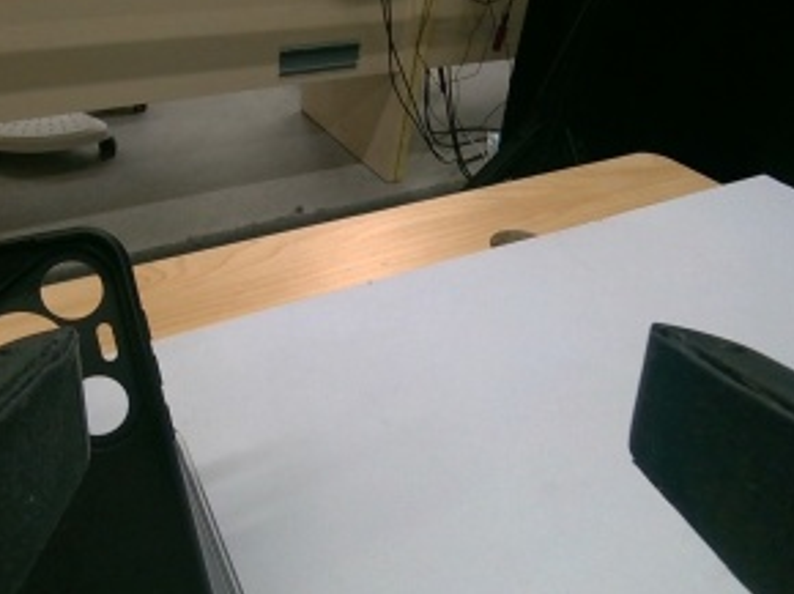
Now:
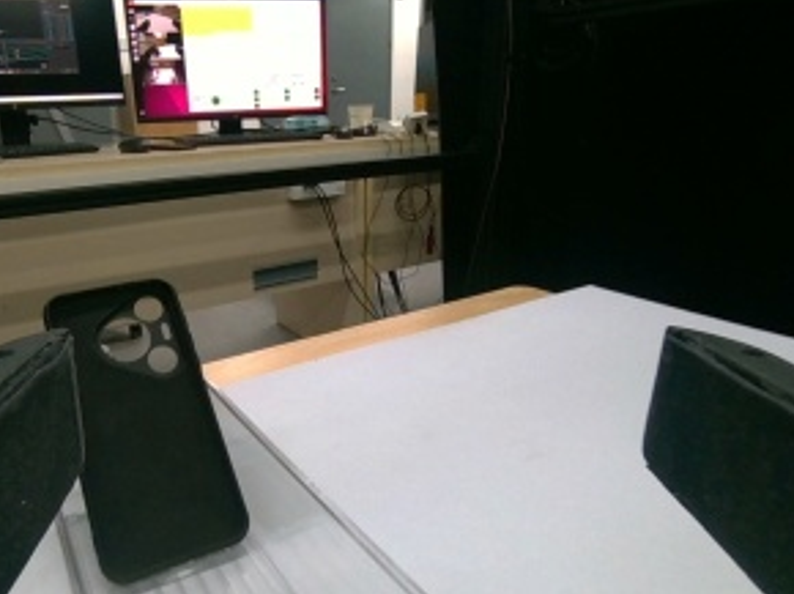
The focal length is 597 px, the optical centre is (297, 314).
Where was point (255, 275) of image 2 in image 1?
[283, 57]
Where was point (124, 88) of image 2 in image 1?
out of view
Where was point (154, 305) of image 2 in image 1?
[85, 286]
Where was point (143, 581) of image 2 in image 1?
out of view
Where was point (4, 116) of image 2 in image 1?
out of view
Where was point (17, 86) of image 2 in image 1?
out of view
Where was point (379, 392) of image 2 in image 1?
[466, 369]
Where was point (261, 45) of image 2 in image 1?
out of view
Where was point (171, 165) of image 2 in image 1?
out of view
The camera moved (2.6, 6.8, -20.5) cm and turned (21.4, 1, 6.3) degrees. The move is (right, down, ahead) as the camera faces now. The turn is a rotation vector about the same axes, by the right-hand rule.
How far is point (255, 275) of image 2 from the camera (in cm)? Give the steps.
Same point in image 1: (283, 57)
Lens distortion: small
Corrected for the turn = (283, 57) rotated by (-21.4, -1, -6.3) degrees = (260, 297)
Shift in y = 297 - 275 = 22 px
Pixels from centre = 297 - 314 = -17 px
Depth = (focal length * move down - pixels from centre * move ahead) / shift = (597 * 6.8 - (-17) * (-20.5)) / 22 = (4059.6 - 348.5) / 22 = 3711.1 / 22 = 168.7 cm
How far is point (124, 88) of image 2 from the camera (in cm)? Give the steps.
Same point in image 1: out of view, so can't triangulate
Depth by eye: about 175.5 cm
